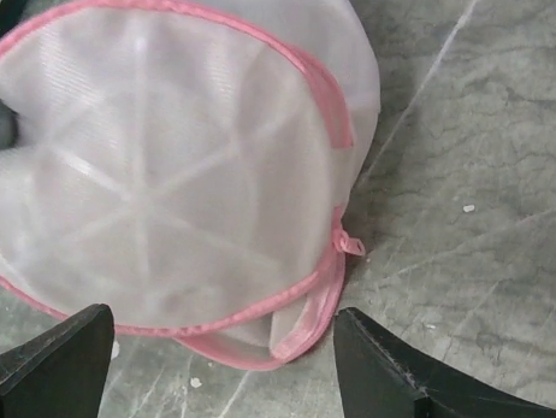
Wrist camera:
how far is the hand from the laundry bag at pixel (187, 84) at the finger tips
9.4 centimetres
